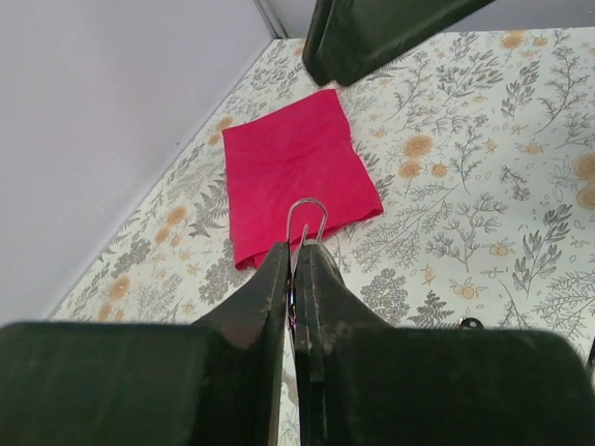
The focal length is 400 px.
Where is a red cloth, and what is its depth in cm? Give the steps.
Pixel: (286, 156)
Edge pixels: (230, 202), (353, 151)
Size in the image = √((353 − 230)² + (202 − 151)²) = 133 px
Actual size ≈ 20.2 cm
Distance = focal length × actual size / size in the image = 400 × 20.2 / 133 = 60.8 cm
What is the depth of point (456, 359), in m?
0.032
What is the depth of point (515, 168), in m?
0.464
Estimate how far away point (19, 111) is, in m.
0.604
